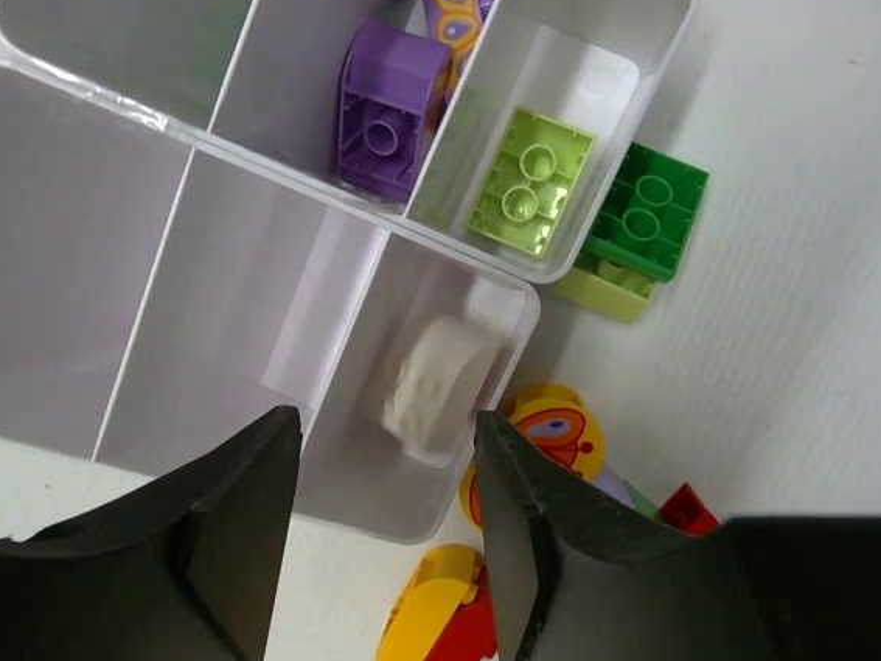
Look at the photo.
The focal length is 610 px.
Would it be wrong to deny that the light green lego located at (539, 159) is to the right of the purple lego located at (395, 70), from the camera's perspective?
Answer:
Yes
If the image were wrongly displayed as its mirror image, which way would one look from the purple lego located at (395, 70) to find the light green lego located at (539, 159), left or right?
Answer:
Left
